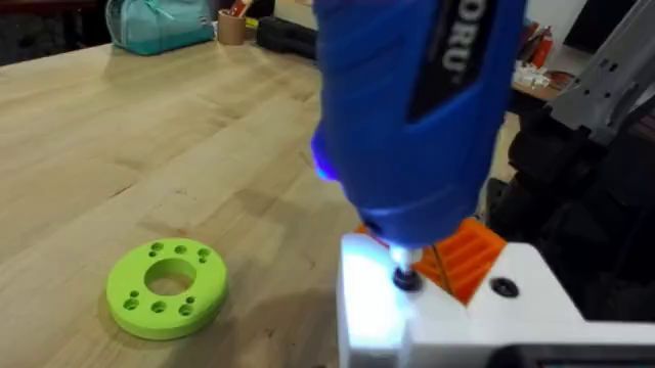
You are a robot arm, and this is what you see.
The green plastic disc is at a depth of 0.27 m.
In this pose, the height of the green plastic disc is 0.02 m.
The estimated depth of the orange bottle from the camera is 1.88 m.
